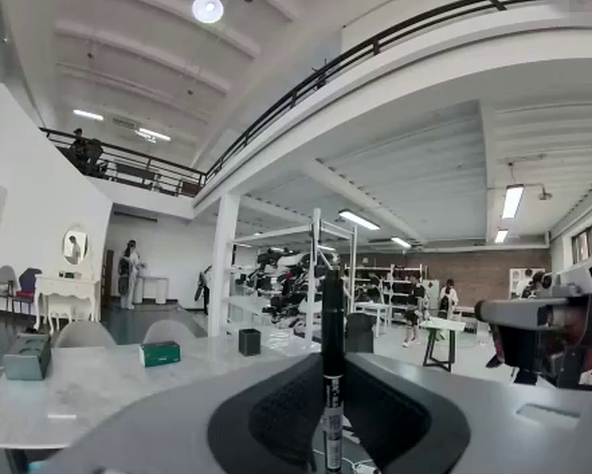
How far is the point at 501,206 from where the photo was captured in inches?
100.59

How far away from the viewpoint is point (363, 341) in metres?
1.509

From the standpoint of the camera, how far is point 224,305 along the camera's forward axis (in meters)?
3.146

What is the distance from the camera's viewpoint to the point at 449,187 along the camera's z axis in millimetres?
2581

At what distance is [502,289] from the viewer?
3.489 m

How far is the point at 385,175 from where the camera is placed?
270.7 cm

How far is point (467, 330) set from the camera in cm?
399.6

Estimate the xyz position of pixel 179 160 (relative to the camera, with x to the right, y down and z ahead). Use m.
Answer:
(-4.699, -3.065, 7.617)

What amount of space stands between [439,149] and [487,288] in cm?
455.3

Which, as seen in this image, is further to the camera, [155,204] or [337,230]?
[155,204]

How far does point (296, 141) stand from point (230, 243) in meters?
1.836

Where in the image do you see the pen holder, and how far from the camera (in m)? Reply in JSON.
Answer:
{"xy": [250, 341], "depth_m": 0.960}

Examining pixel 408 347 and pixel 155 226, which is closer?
pixel 408 347

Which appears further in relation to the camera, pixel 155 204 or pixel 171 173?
pixel 171 173

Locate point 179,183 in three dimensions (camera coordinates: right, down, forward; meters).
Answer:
(-3.272, -1.515, 5.407)

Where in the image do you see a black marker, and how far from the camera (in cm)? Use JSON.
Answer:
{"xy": [330, 373], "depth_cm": 9.4}

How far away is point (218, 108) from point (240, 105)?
2116mm

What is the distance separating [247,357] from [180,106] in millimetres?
7953

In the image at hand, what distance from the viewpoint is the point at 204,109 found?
6199 millimetres
